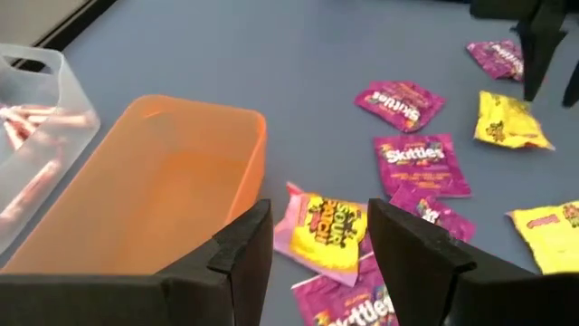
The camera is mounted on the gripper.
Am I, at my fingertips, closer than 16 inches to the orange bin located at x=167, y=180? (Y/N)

Y

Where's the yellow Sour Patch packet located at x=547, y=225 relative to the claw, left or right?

Right

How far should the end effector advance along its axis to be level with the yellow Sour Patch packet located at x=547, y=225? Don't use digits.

Five inches

